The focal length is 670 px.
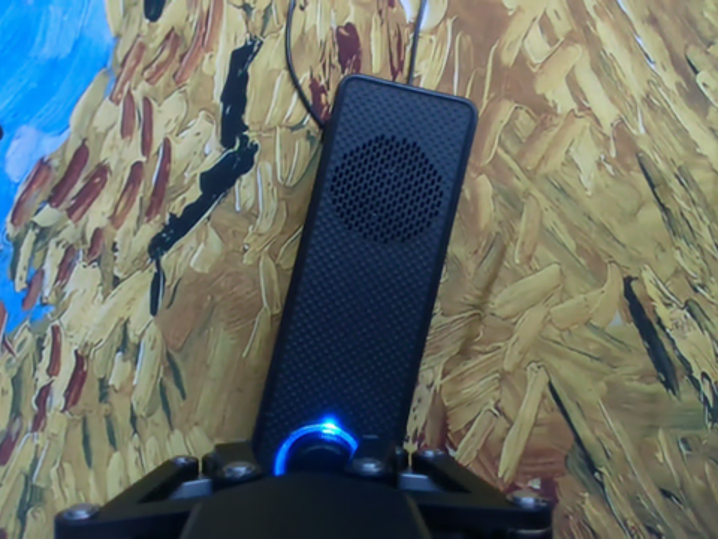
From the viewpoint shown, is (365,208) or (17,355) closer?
(365,208)

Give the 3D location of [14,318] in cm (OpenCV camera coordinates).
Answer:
(-15.5, 2.2, 29.7)

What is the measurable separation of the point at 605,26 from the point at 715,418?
7.94 inches

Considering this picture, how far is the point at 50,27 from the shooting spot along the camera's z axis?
302mm

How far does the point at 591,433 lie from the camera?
1.108 ft

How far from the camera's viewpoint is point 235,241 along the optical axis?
313 mm

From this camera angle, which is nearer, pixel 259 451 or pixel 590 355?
pixel 259 451

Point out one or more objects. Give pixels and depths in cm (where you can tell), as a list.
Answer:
- thin cable [290, 66]
- knob [322, 448]: 25.6 cm

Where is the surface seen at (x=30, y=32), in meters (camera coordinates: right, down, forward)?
(-0.150, -0.108, 0.301)

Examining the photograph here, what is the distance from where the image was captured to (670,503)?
343 millimetres

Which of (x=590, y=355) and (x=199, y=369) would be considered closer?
(x=199, y=369)

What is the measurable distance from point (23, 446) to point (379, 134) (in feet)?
0.685

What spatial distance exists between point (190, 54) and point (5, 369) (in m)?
0.167

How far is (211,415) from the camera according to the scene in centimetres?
31.0

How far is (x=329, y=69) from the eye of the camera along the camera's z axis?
1.059ft

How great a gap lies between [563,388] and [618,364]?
30mm

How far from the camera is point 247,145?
0.315 meters

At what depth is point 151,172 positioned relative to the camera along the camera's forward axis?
0.308 meters
